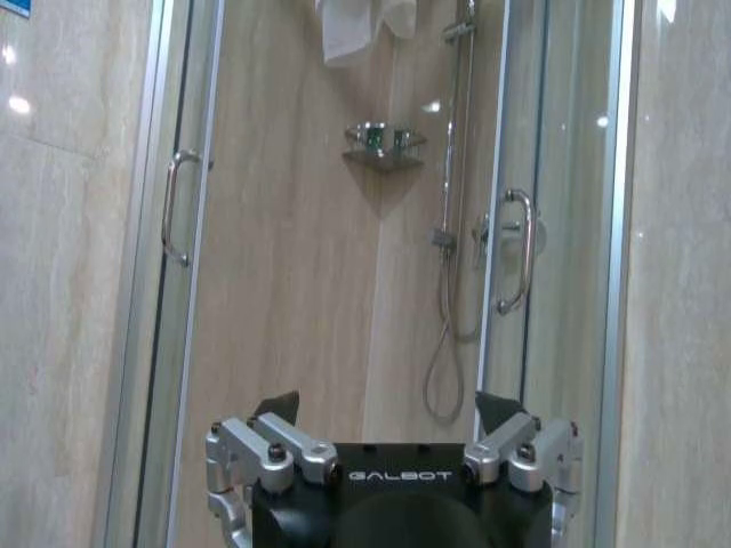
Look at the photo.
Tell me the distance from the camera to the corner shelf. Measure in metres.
1.40
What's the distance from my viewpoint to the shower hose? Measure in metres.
1.22
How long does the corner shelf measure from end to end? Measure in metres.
0.27
